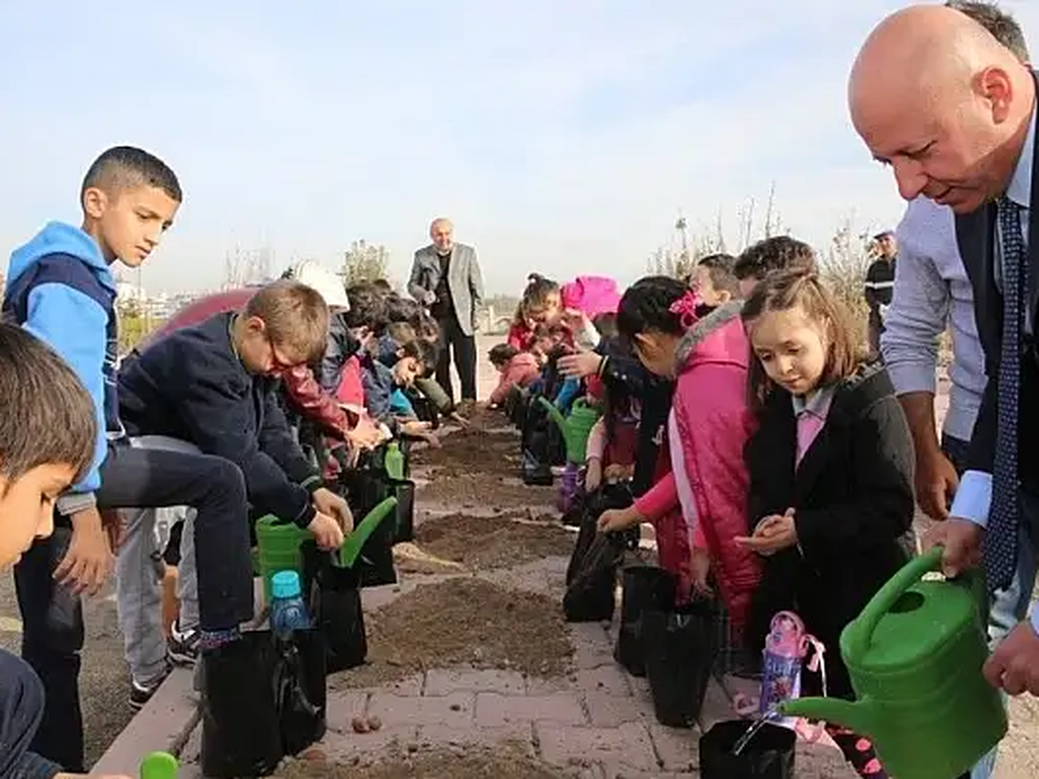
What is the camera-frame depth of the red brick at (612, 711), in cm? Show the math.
Edge pixels: (585, 707), (651, 717)
Real span parallel to the image plane ≈ 20.1 cm
Span in pixels = √((651 − 585)² + (717 − 707)²) = 67 px
Focal length ≈ 1100 px
Depth = focal length × real span / span in pixels = 1100 × 20.1 / 67 = 330.0 cm
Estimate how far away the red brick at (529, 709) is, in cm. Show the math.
Edge pixels: (474, 709), (582, 709)
Real span parallel to the image plane ≈ 32.5 cm
Span in pixels = 582 − 474 = 108 px
Depth = focal length × real span / span in pixels = 1100 × 32.5 / 108 = 331.0 cm
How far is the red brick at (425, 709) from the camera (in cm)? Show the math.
Edge pixels: (363, 710), (473, 709)
Real span parallel to the image plane ≈ 32.9 cm
Span in pixels = √((473 − 363)² + (710 − 709)²) = 110 px
Depth = focal length × real span / span in pixels = 1100 × 32.9 / 110 = 329.0 cm
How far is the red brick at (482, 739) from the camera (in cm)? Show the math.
Edge pixels: (415, 748), (534, 740)
Real span parallel to the image plane ≈ 33.5 cm
Span in pixels = √((534 − 415)² + (748 − 740)²) = 119 px
Depth = focal length × real span / span in pixels = 1100 × 33.5 / 119 = 309.7 cm
